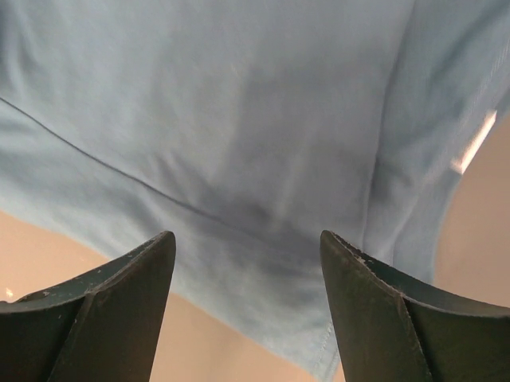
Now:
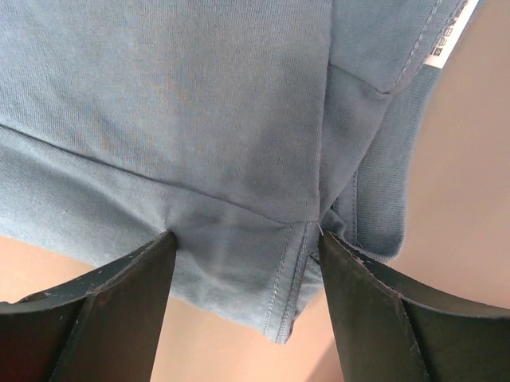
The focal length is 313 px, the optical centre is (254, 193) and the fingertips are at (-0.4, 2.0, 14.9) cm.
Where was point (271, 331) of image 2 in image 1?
[321, 367]
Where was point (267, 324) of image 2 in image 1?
[318, 360]
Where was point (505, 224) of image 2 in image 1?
out of view
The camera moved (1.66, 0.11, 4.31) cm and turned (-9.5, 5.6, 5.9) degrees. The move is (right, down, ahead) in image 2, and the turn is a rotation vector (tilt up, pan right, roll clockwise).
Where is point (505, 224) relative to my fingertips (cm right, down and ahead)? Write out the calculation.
Match in image 1: out of view, so can't triangulate
Depth by eye ≈ 14.5 cm
Right of the camera ≈ 11.8 cm
Down from the camera ≈ 1.5 cm
Offset = (right, down, depth) − fingertips = (11.8, 1.5, 14.5) − (-0.4, 2.0, 14.9) = (12.2, -0.5, -0.4) cm
Is that point where the fingertips would close? no
